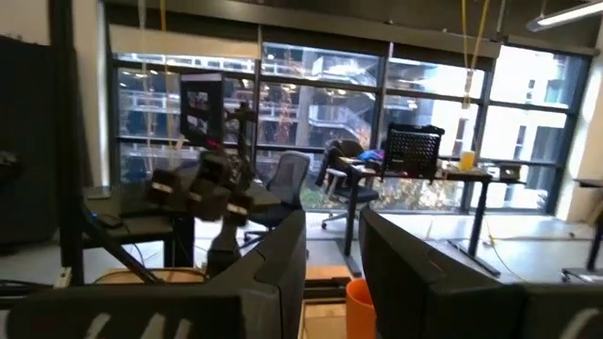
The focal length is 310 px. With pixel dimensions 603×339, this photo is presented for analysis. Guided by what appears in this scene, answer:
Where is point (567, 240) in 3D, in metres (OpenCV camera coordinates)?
(3.392, 0.914, 3.943)

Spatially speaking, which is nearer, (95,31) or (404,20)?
(95,31)

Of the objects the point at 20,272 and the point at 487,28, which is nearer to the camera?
the point at 20,272

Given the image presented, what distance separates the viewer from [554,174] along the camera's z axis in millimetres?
4779

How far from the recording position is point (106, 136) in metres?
3.385

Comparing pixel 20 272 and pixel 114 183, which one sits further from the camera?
pixel 114 183

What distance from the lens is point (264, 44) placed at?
11.857 ft

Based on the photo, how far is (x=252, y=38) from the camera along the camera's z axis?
350.8cm

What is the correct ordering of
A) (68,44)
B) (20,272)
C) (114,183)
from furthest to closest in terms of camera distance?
(114,183) → (20,272) → (68,44)

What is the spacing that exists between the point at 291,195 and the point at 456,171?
154.9 centimetres

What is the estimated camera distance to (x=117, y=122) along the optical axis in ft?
11.326

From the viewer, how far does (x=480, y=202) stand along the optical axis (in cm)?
305.2

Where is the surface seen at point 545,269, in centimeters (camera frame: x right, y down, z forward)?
(242.9, 101.1, 308.0)

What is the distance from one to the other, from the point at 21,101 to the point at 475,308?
139.17 inches

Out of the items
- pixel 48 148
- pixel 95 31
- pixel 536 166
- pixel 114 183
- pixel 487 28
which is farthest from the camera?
pixel 536 166

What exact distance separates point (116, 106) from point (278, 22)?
2.063 metres

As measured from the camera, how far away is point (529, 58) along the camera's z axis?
4.263m

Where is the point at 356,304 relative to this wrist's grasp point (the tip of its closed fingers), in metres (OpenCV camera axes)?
(0.066, 0.189, 0.363)

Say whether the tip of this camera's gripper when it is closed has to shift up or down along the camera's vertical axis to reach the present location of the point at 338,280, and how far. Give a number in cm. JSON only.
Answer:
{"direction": "down", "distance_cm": 32.8}

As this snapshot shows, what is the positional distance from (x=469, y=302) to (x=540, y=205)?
6.109m

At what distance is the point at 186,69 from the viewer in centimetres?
347.1

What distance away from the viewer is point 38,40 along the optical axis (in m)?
2.780

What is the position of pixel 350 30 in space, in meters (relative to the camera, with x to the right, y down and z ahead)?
(0.509, -1.666, 3.629)

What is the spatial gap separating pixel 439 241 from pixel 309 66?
2605 millimetres

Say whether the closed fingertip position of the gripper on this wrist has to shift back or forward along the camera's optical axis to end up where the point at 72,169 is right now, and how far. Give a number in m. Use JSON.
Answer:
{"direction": "forward", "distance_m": 0.570}

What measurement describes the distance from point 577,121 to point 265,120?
180.51 inches

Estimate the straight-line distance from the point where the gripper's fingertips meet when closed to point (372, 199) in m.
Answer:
3.584
